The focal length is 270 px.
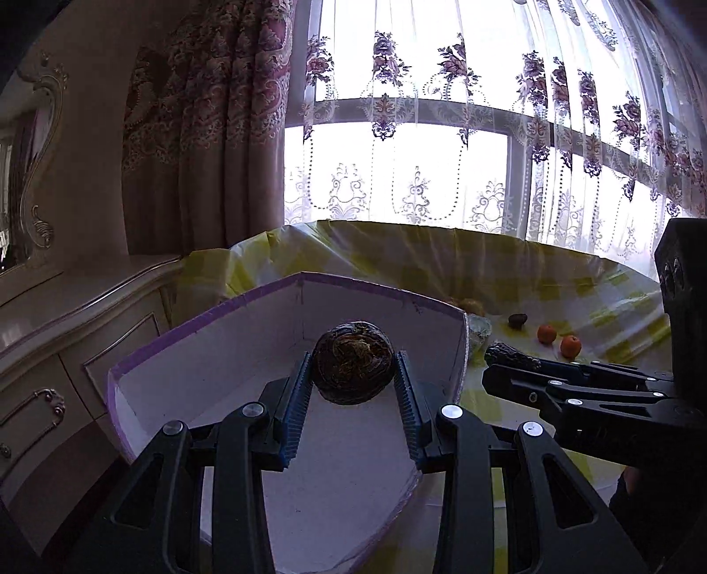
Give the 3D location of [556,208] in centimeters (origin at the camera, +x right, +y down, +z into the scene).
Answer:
(53.9, -22.8, 56.1)

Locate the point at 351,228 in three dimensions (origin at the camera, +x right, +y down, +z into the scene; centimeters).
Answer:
(-0.8, -14.7, 60.2)

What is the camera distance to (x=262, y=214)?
528mm

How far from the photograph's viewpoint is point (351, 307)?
1.251 feet

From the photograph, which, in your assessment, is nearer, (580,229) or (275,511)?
(275,511)

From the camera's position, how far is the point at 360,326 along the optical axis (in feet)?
0.404

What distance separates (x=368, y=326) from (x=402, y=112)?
662mm

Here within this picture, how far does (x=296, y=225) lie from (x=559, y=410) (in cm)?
47.0

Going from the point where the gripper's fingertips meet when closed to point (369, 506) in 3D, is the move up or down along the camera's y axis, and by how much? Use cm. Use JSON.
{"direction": "down", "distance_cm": 15.8}

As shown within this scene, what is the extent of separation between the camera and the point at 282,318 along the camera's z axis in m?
0.379

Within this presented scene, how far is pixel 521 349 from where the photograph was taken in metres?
0.422

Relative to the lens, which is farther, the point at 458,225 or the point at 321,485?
the point at 458,225

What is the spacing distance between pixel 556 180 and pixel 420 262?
1.500 ft

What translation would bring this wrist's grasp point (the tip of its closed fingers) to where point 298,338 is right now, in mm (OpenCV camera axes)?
(-91, 38, 292)

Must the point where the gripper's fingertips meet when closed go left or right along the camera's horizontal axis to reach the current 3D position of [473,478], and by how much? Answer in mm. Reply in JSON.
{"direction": "right", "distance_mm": 27}

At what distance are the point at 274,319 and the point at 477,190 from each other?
0.621 meters

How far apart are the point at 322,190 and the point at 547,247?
0.590m

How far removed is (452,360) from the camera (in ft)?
1.055

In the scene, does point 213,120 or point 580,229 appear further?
point 580,229

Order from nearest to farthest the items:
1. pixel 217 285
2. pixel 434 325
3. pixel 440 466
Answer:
pixel 440 466
pixel 217 285
pixel 434 325

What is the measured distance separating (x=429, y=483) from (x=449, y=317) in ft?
0.625

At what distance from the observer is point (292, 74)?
22.44 inches

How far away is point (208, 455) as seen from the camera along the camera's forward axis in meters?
0.060

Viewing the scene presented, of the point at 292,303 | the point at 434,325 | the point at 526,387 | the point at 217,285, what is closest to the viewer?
the point at 526,387

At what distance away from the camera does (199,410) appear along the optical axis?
0.267 metres

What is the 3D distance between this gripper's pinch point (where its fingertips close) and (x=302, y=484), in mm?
175

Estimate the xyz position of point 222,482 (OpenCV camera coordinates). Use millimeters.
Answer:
(-30, 43, 45)
